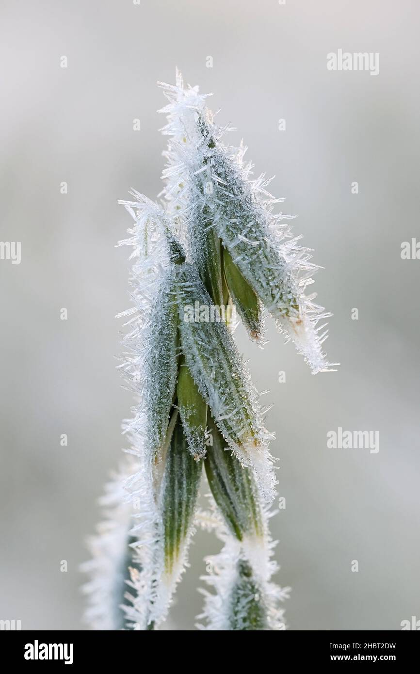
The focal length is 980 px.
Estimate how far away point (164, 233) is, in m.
0.10
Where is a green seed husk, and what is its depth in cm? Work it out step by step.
Location: (178, 496)
Endpoints: (169, 574), (179, 416)
Size in pixels = √((179 - 169)² + (574 - 416)²) = 158 px
Real size ≈ 1.7 cm
Depth = focal length · real size / size in pixels = 980 · 1.7 / 158 = 10.5 cm
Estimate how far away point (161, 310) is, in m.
0.10
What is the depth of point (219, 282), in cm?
10.4
